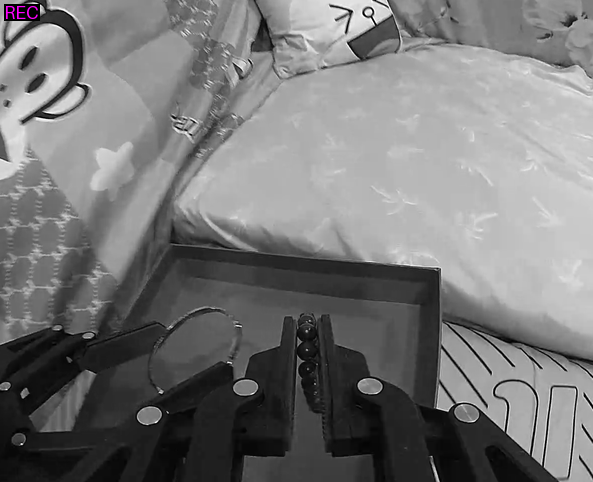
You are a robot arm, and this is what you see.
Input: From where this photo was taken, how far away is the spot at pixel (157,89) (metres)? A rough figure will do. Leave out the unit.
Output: 0.33
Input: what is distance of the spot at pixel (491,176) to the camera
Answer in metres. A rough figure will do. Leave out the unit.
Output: 0.29
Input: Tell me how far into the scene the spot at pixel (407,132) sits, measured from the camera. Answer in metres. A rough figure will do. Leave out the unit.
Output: 0.37
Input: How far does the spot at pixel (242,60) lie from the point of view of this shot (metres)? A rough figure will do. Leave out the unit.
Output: 0.49
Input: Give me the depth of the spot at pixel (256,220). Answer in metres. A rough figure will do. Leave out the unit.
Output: 0.30
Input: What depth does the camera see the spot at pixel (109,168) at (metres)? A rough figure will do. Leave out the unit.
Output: 0.28
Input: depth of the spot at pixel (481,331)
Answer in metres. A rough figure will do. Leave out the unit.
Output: 0.21
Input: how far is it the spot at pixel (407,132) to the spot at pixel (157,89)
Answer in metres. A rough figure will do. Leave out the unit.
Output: 0.32
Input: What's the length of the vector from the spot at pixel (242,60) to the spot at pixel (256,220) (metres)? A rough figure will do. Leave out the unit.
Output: 0.36
